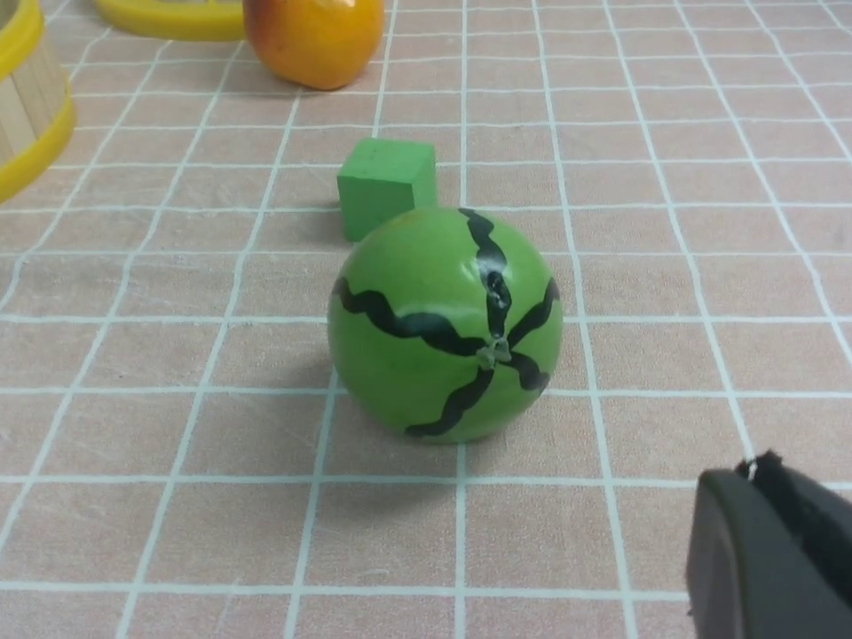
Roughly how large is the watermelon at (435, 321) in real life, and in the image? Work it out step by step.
True size ≈ 7.3 cm
Opposite edges: (335, 281), (554, 368)
Size in the image = √((554 − 335)² + (368 − 281)²) = 236 px
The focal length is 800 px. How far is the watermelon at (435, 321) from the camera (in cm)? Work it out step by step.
Distance from the camera = focal length × true size / size in the image = 800 × 7.3 / 236 = 24.7 cm
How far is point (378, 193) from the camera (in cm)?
34.3
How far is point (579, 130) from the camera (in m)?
0.427
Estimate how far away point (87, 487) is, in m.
0.269
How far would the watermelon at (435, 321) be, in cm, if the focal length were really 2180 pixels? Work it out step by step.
Distance from the camera = focal length × true size / size in the image = 2180 × 7.3 / 236 = 67.4 cm
